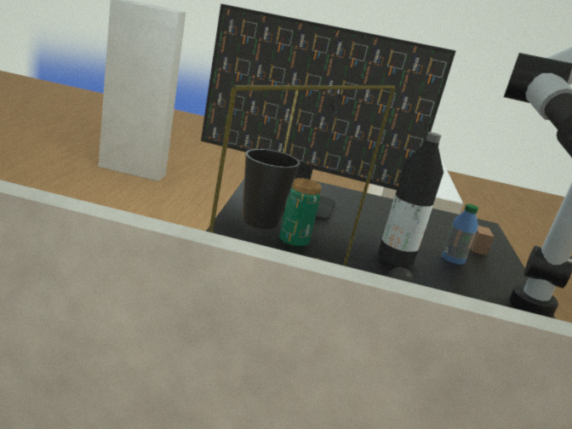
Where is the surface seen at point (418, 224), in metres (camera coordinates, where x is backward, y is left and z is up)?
(-1.262, -0.300, -0.022)

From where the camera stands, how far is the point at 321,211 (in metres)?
1.506

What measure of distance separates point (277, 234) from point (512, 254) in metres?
0.668

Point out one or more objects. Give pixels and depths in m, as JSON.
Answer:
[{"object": "monitor", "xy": [323, 62], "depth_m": 1.414}, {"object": "bottle", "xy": [461, 236], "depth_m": 1.356}, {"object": "cup", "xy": [266, 186], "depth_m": 0.782}]

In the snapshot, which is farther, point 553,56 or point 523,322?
point 553,56

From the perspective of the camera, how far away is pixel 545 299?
1.205 meters

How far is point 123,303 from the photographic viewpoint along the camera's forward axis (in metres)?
0.399

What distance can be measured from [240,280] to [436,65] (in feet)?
3.736

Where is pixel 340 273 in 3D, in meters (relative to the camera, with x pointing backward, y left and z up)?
(-0.374, -0.037, -0.040)

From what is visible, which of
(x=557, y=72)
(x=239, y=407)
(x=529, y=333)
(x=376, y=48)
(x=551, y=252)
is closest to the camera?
(x=529, y=333)

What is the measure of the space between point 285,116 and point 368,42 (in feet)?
0.928

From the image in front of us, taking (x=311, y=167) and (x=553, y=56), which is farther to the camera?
(x=311, y=167)

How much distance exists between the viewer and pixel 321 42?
1398mm

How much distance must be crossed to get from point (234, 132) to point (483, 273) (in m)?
0.748

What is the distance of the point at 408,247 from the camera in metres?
1.282

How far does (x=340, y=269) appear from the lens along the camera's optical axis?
1.245ft

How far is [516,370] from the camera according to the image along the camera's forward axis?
373 mm

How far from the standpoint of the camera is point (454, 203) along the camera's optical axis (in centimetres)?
242.6
